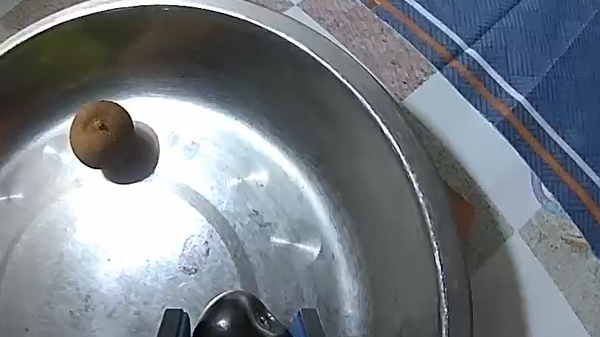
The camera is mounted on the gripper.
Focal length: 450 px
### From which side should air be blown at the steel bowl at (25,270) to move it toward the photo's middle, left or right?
left

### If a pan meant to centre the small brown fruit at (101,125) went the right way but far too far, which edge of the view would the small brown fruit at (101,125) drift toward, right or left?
right

